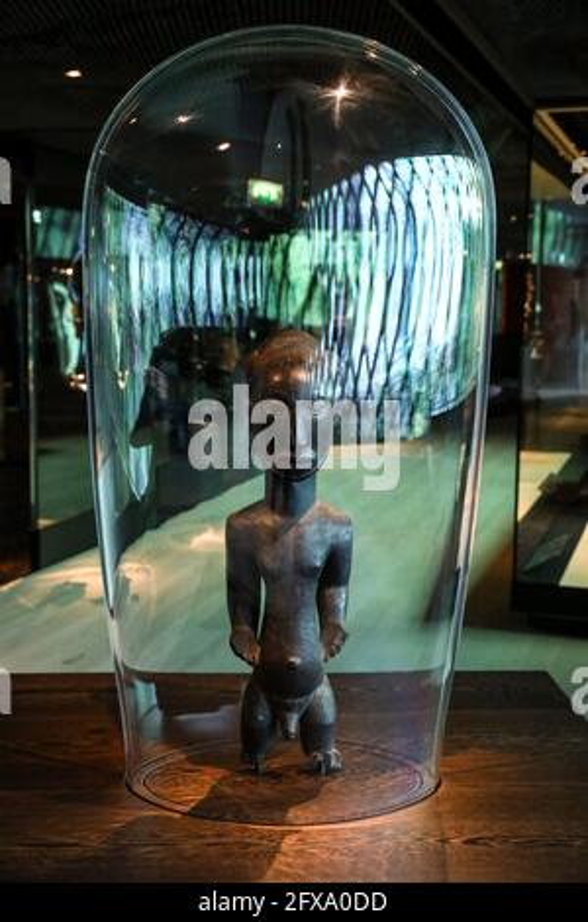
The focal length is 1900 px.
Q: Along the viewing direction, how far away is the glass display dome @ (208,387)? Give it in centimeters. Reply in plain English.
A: The estimated depth of the glass display dome @ (208,387) from the camera is 219.4 cm.
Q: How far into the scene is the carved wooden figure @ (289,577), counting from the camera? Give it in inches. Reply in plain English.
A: The range from the camera to the carved wooden figure @ (289,577) is 81.0 in.
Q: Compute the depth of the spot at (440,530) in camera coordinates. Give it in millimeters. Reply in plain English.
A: The range from the camera to the spot at (440,530) is 2196 mm.
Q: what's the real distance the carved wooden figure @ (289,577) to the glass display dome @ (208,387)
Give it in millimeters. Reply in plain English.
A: The carved wooden figure @ (289,577) and the glass display dome @ (208,387) are 268 mm apart.
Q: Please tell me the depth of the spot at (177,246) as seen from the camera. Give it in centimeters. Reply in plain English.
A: The depth of the spot at (177,246) is 216.2 cm.
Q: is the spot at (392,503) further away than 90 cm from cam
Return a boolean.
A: True
